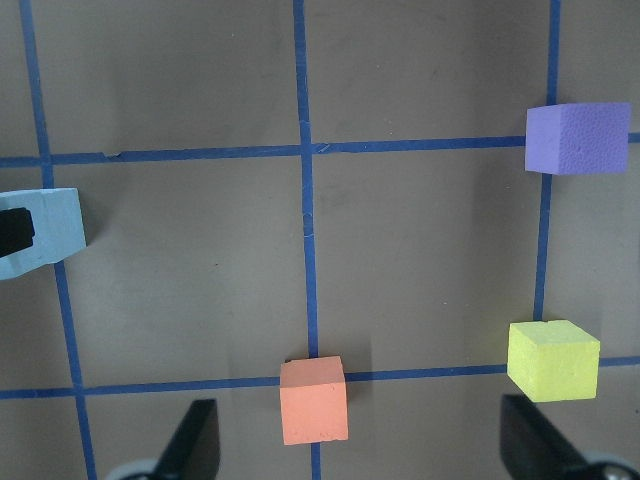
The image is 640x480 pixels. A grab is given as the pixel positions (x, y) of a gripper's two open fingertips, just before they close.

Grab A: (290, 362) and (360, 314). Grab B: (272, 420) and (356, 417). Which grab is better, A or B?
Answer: B

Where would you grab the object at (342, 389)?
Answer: [[272, 400], [354, 394]]

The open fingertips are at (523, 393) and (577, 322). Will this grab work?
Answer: Yes

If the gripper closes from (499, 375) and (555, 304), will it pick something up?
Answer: No

